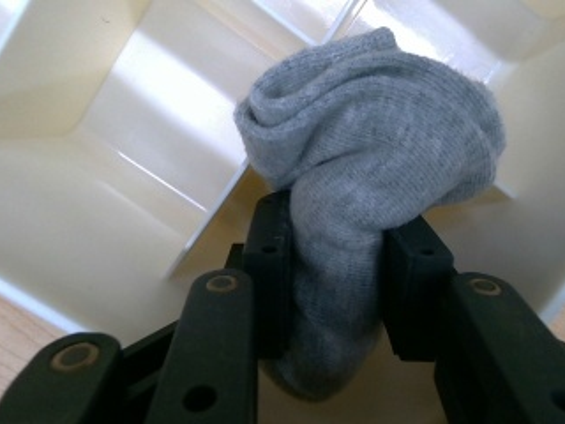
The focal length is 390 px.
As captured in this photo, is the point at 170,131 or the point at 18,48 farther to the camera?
the point at 170,131

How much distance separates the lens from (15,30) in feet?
0.28

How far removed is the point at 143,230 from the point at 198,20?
0.07m

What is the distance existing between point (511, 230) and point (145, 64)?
0.12 m

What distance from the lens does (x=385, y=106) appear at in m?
0.07

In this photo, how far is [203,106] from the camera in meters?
0.13

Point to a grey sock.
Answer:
(368, 166)

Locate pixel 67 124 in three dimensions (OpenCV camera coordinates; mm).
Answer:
(-70, -29, 129)

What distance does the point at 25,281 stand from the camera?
0.07 meters

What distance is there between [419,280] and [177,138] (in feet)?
0.32

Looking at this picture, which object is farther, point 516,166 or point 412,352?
point 516,166

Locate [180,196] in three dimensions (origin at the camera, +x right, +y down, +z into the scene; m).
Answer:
(-0.036, -0.005, 0.138)

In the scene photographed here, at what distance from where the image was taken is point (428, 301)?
0.07 meters

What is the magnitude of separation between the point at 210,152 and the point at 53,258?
2.73 inches

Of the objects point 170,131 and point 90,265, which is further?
point 170,131

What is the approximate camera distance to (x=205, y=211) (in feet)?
0.46

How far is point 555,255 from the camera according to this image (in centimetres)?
7.0

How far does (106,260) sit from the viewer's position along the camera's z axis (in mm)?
89
